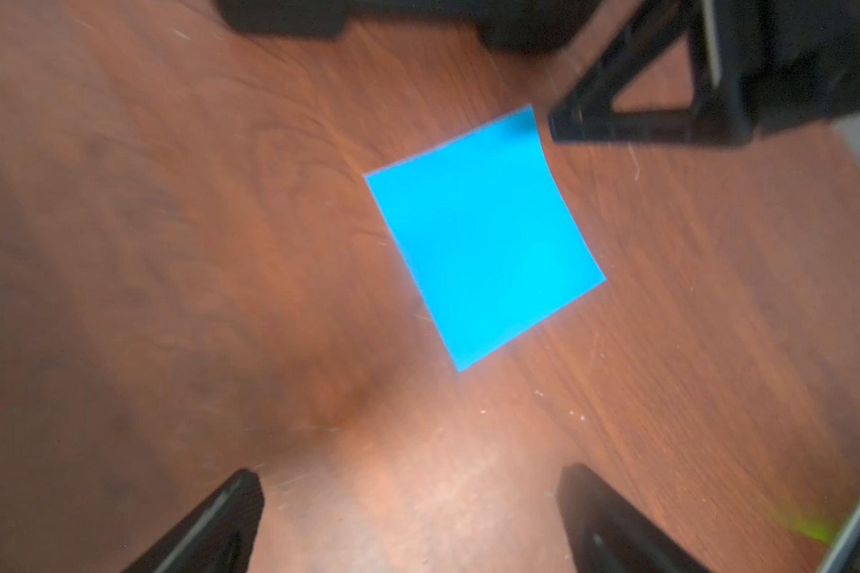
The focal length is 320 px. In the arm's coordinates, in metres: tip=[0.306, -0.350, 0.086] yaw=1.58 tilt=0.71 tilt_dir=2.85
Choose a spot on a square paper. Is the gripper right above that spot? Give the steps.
Square paper: pixel (499, 260)
Going straight down, the gripper lands at: (378, 431)
Error right in the image ≈ 0.071 m
Error up in the image ≈ 0.088 m
Image right, in the arm's axes = (cos(yaw), sin(yaw)) = (cos(1.58), sin(1.58)) = (-0.009, 1.000)
Image up, in the arm's axes = (-sin(yaw), cos(yaw)) = (-1.000, -0.009)
Move = error right × image right + error up × image up = 0.071 × (-0.009, 1.000) + 0.088 × (-1.000, -0.009) = (-0.089, 0.070) m
Target = tip + move = (0.306, -0.350) + (-0.089, 0.070) = (0.217, -0.280) m
Distance to move = √((-0.089)² + 0.070²) = 0.113 m
Lined up (within 0.02 m)? 0.113 ≥ 0.02, so no
